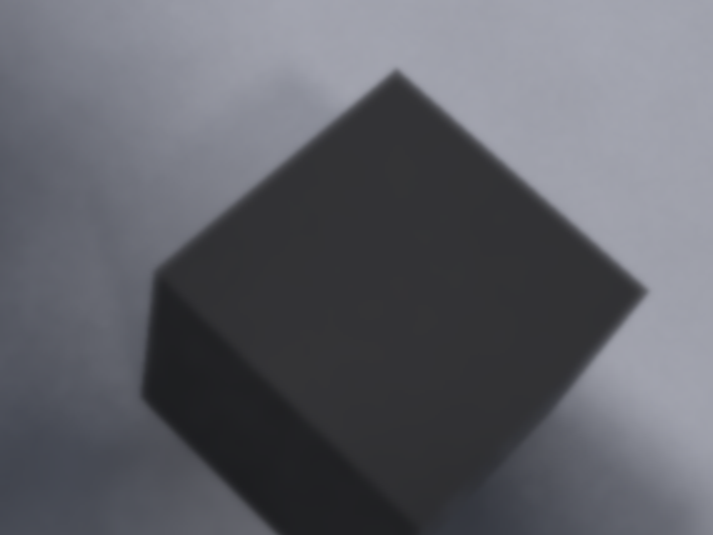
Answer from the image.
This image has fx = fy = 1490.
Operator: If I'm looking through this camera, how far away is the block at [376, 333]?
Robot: Its depth is about 105mm.
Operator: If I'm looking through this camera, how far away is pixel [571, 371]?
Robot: Its depth is about 106mm.
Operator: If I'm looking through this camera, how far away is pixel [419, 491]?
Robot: Its depth is about 101mm.
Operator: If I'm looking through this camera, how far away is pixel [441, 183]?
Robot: Its depth is about 111mm.
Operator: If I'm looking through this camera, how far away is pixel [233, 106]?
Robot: Its depth is about 141mm.
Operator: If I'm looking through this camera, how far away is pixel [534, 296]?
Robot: Its depth is about 109mm.
